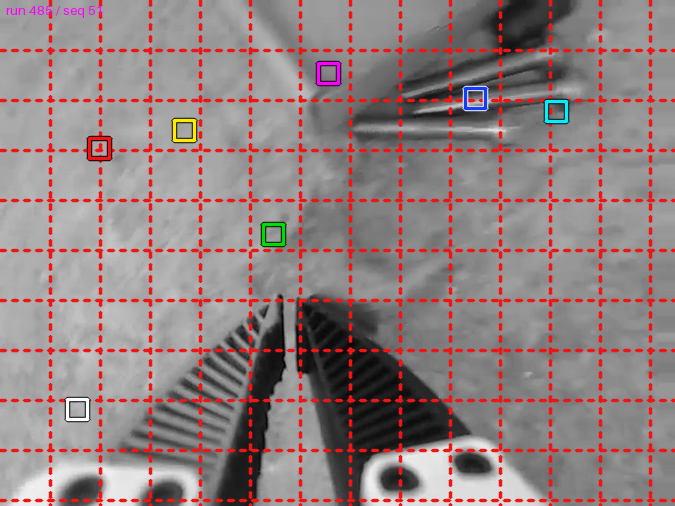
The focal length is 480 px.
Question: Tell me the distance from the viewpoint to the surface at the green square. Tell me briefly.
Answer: It's about 23.6 cm away.

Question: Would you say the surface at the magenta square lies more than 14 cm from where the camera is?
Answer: yes

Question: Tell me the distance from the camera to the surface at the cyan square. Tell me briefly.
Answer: The depth is 22.1 cm.

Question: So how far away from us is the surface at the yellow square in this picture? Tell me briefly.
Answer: 25.1 cm from the camera.

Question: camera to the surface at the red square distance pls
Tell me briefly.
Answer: 25.7 cm, roughly.

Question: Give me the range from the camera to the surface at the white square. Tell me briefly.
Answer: About 23.8 cm.

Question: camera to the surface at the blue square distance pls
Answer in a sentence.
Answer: The surface at the blue square sits about 22.5 cm away.

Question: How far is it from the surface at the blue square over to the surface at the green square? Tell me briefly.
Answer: They're about 11.6 cm apart.

